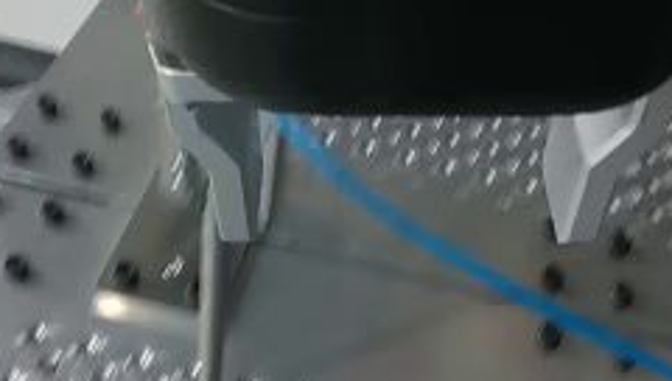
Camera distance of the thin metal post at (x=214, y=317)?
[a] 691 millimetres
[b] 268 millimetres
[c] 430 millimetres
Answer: b
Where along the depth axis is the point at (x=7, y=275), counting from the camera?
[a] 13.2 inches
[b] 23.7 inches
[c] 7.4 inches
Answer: a
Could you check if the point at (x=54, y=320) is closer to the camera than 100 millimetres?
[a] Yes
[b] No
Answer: b
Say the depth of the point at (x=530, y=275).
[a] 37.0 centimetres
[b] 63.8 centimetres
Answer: a
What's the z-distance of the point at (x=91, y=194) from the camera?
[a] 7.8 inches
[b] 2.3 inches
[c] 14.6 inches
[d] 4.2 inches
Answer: c
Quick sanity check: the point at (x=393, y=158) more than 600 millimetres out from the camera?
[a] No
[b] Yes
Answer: a
